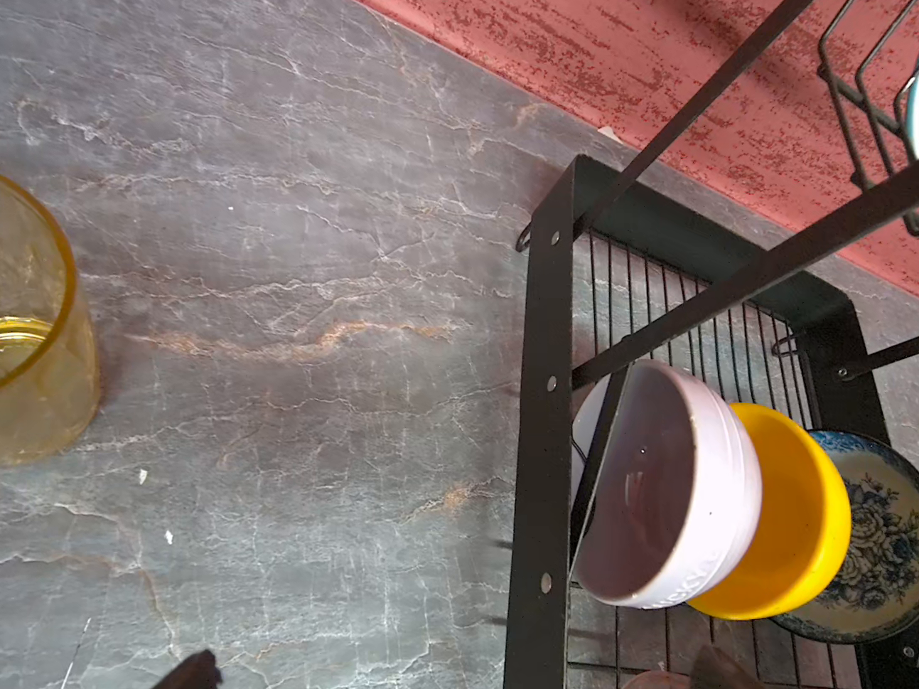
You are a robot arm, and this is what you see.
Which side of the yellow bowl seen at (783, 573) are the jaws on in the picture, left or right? left
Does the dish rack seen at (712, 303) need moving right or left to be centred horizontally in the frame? left
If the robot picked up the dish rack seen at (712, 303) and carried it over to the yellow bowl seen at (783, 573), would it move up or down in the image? down
